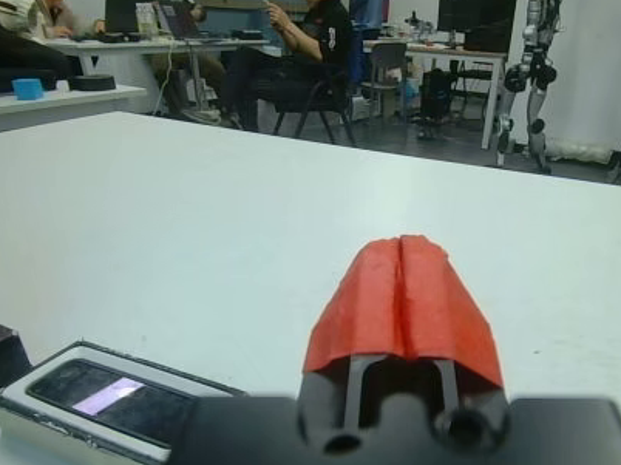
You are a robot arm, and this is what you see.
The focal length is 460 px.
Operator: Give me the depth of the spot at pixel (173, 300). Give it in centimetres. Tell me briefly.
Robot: About 34.3cm from the camera.
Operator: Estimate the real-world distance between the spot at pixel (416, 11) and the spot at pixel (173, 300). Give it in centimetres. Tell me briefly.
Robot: Approximately 390.9cm.
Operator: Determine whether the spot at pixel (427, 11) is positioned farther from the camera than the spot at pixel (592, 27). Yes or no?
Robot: yes
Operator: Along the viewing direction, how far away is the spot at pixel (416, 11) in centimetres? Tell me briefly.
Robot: About 371.4cm from the camera.
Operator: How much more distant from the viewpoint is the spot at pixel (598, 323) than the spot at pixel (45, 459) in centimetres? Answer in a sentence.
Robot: The spot at pixel (598, 323) is 8.1cm farther back.
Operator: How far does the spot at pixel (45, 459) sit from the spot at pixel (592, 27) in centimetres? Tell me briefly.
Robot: Best guess: 332.6cm.
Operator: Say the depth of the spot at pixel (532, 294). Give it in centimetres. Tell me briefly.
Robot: Estimated at 33.4cm.
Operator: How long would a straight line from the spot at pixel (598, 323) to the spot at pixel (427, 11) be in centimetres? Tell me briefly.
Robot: approx 384.0cm
